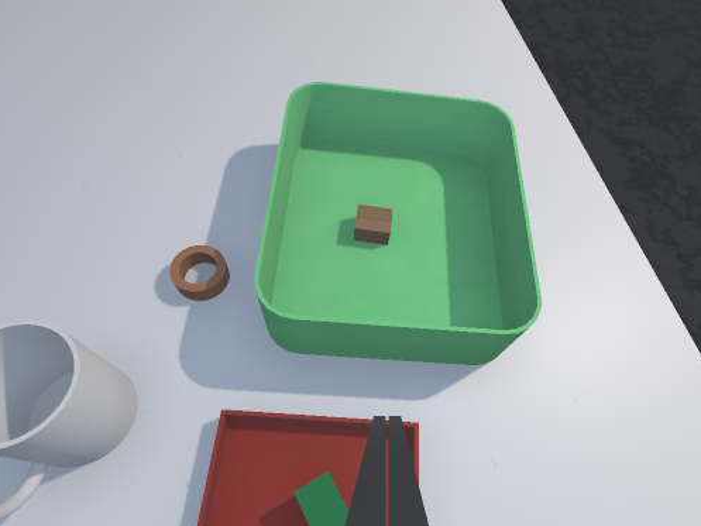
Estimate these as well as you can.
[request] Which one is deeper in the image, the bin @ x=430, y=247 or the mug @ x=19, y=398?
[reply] The bin.
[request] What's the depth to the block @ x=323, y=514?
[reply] 29.4 cm.
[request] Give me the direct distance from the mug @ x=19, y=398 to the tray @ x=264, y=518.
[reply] 20.1 cm.
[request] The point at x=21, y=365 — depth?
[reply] 32.5 cm.
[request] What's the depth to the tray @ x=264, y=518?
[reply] 31.9 cm.
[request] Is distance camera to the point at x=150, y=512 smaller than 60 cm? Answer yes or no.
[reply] Yes.
